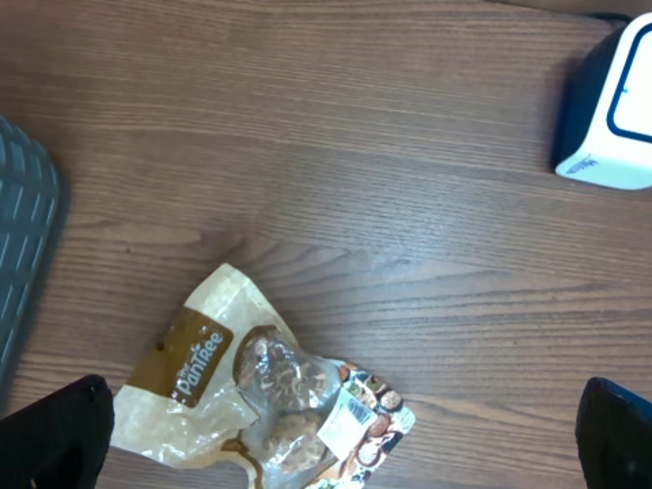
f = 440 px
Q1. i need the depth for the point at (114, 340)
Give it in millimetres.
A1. 393 mm

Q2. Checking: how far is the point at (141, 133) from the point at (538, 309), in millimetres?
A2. 396 mm

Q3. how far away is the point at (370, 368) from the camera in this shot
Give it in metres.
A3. 0.394 m

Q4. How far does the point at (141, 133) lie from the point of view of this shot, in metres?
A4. 0.405 m

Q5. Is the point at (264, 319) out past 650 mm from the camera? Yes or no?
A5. no

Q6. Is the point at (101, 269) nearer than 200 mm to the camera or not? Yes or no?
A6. no

